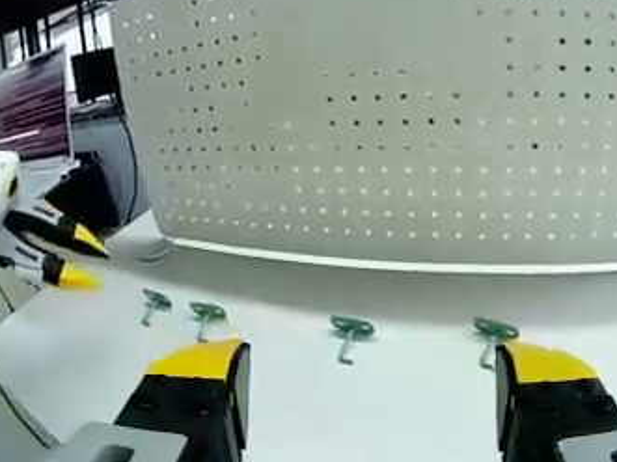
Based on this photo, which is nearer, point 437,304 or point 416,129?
point 416,129

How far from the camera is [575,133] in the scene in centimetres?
30.3

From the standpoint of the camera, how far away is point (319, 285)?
46.1cm

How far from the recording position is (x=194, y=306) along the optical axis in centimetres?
43.0

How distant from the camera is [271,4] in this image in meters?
0.35

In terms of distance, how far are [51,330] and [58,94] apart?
0.48 meters

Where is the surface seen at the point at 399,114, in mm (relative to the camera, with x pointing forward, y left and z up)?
(364, -88, 113)

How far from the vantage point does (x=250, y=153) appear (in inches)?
17.99

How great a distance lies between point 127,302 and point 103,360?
0.11m

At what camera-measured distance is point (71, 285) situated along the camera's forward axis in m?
0.35

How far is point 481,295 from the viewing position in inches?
15.26

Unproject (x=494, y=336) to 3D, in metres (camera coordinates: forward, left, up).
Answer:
(0.329, -0.167, -0.104)

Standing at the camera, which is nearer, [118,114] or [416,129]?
[416,129]

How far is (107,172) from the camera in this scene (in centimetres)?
249.1

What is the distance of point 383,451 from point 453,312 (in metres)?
0.17

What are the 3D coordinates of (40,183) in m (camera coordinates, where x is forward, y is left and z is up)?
(0.643, 0.532, 0.065)

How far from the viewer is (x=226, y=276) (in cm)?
50.6

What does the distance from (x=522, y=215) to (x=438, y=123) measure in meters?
0.13

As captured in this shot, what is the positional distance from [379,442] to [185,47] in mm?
452

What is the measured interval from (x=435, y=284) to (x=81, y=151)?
2.83 m

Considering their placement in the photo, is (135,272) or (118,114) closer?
(135,272)

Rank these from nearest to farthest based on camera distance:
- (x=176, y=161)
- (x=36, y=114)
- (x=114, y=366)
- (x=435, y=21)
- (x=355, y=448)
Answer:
(x=355, y=448) < (x=435, y=21) < (x=114, y=366) < (x=176, y=161) < (x=36, y=114)

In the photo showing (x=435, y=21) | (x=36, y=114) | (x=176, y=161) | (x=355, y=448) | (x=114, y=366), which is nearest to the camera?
(x=355, y=448)
